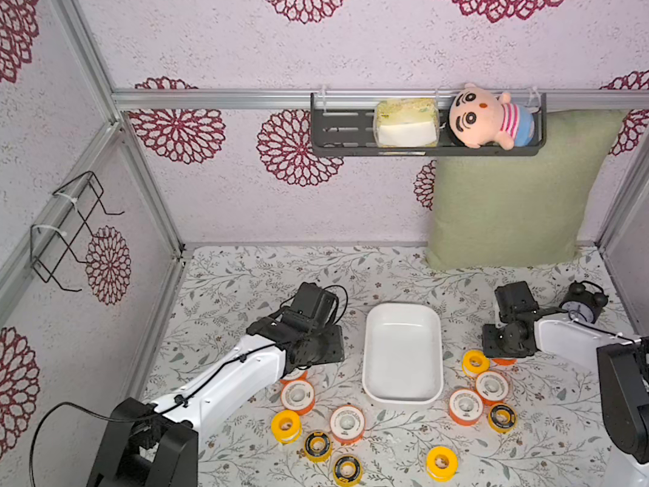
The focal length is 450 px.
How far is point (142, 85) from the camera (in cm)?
93.7
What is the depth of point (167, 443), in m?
0.436
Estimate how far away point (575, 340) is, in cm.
63.6
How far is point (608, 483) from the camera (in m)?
0.615
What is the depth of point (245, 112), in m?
0.997
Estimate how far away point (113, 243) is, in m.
0.993
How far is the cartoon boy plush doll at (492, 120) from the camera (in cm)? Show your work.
Actual size ≈ 17.3 cm
Opposite edges: (449, 108), (534, 133)
Apparent size = sqrt((534 - 449)^2 + (133 - 108)^2) = 89 px
Depth = focal length * actual size / apparent size = 450 * 17.3 / 89 = 87.5 cm
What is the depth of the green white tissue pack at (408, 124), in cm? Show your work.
Actual size ≈ 13.5 cm
Opposite edges: (374, 124), (441, 124)
Apparent size = 441 - 374 = 67 px
Depth = focal length * actual size / apparent size = 450 * 13.5 / 67 = 90.7 cm
